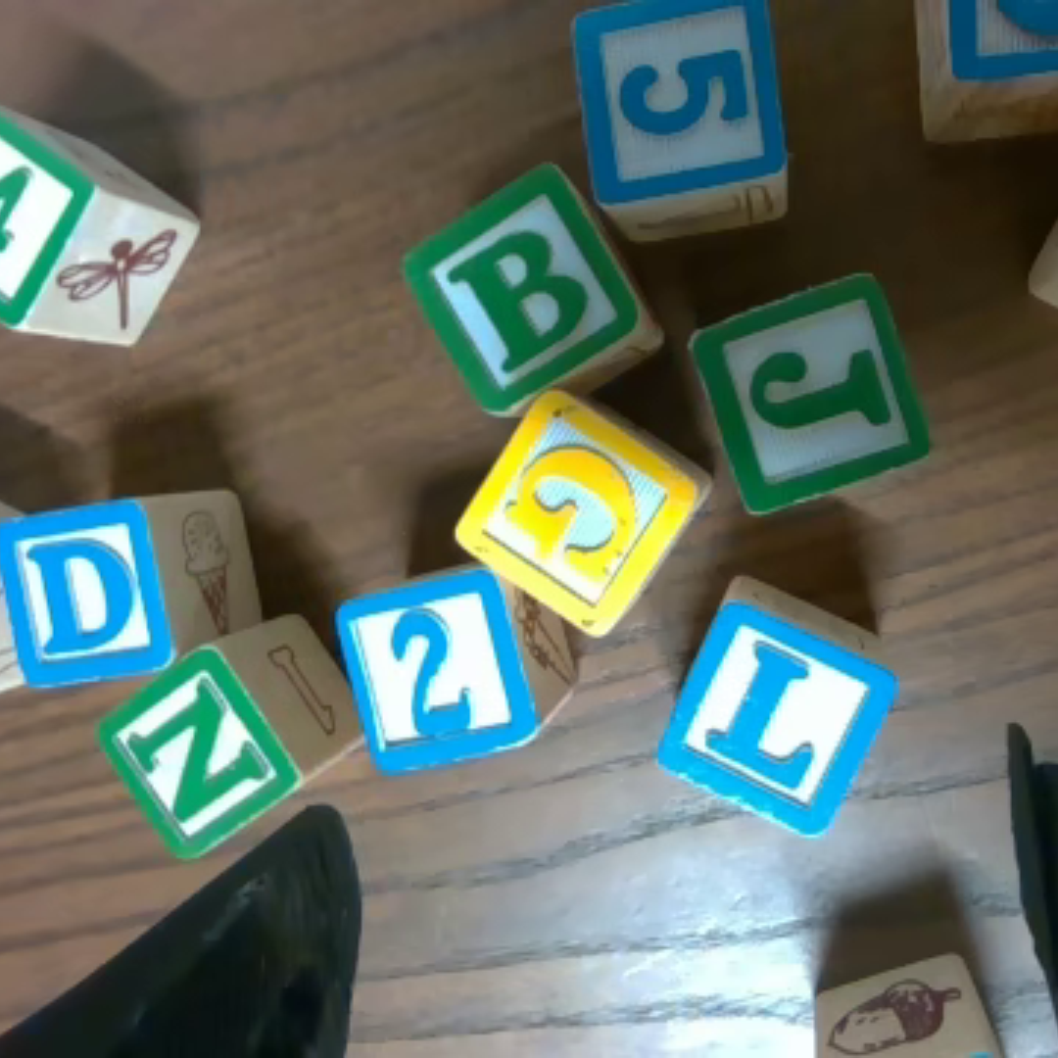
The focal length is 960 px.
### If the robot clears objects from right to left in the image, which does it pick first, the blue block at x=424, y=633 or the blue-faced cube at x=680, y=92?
the blue-faced cube

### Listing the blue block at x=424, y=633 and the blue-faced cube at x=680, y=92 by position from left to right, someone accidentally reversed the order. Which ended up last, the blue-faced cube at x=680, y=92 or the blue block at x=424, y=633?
the blue block

